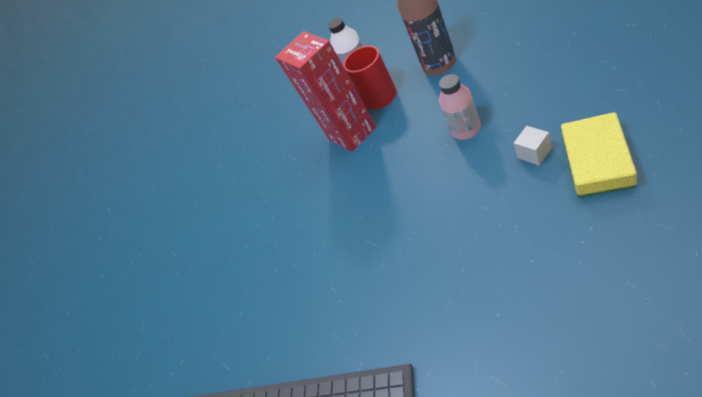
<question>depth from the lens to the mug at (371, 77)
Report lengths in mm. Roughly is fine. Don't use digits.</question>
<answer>nine hundred fifteen millimetres</answer>
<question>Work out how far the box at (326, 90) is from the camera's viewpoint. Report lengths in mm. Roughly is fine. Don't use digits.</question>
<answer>eight hundred thirty-five millimetres</answer>
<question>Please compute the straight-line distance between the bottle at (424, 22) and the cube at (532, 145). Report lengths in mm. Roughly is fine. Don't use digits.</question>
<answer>two hundred ninety-five millimetres</answer>
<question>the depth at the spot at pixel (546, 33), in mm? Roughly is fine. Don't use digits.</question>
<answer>nine hundred five millimetres</answer>
